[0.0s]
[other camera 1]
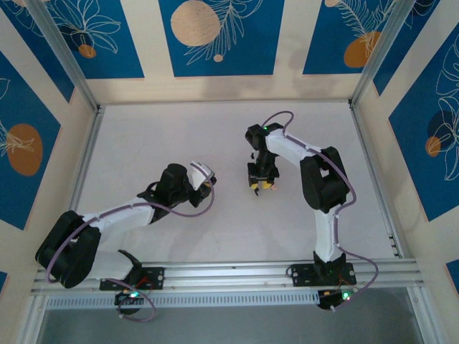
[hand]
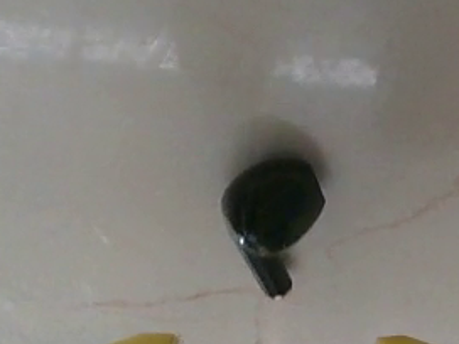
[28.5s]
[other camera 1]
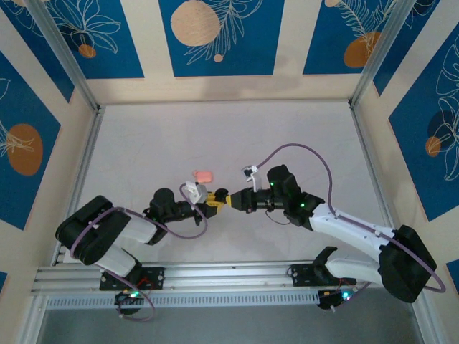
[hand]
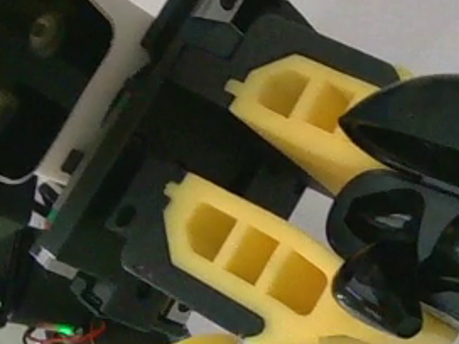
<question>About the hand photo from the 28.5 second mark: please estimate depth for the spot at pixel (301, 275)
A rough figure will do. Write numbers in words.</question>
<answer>thirteen centimetres</answer>
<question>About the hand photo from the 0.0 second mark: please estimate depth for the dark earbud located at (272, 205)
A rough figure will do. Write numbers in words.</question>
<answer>eleven centimetres</answer>
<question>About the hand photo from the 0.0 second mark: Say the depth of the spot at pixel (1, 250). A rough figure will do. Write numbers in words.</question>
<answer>fourteen centimetres</answer>
